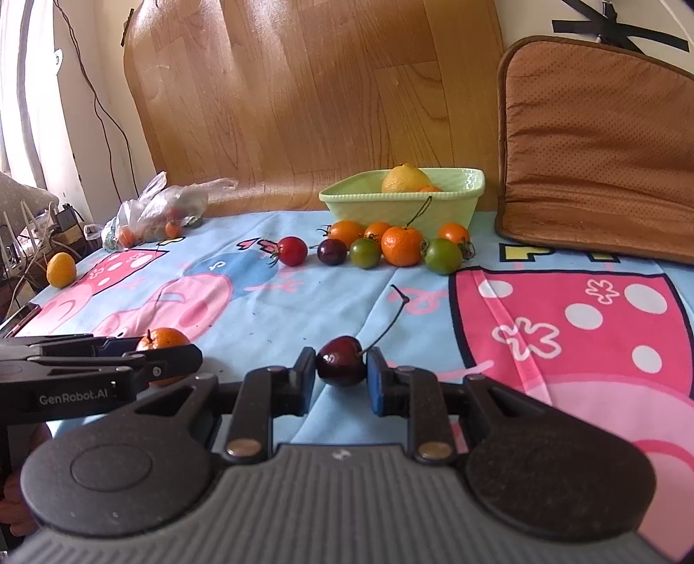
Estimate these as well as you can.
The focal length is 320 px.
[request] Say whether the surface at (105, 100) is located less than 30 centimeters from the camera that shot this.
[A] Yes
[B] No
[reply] [B] No
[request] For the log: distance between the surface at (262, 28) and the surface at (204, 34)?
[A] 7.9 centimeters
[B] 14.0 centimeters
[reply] [B] 14.0 centimeters
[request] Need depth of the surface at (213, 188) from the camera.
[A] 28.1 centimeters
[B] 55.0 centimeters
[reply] [B] 55.0 centimeters
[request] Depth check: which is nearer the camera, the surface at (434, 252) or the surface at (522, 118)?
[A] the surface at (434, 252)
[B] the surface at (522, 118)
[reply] [A] the surface at (434, 252)
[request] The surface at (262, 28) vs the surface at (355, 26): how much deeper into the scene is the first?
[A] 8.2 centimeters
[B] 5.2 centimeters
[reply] [B] 5.2 centimeters
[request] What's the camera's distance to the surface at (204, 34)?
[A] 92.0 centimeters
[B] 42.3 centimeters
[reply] [B] 42.3 centimeters
